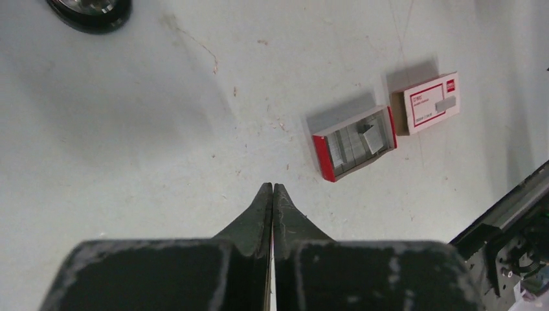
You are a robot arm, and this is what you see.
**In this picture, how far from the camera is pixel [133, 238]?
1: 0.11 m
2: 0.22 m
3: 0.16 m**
3

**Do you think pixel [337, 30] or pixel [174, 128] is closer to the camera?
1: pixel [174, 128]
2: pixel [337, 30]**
1

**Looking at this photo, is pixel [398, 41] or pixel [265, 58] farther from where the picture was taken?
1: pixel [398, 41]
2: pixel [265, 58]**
1

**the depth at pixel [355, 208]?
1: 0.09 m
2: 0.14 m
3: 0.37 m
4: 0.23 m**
4

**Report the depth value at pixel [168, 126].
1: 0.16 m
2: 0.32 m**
1

